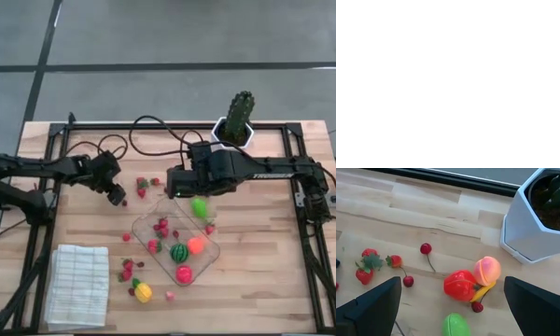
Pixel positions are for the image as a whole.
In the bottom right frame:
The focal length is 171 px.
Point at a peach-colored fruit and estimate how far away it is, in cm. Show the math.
Position in the image: (486, 270)
Edge pixels: (476, 279), (498, 262)
Size in the image = sqrt((498 - 476)**2 + (279 - 262)**2) = 28 px
Real size ~ 5.5 cm
Distance = focal length * real size / size in the image = 171 * 5.5 / 28 = 33.6 cm
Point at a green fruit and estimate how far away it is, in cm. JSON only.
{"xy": [456, 331], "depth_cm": 28.7}
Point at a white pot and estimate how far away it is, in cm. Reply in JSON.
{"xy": [526, 229], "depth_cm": 27.3}
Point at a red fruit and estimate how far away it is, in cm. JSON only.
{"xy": [459, 285], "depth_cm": 30.7}
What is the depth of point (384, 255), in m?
0.378
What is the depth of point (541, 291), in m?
0.082
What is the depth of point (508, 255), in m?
0.375
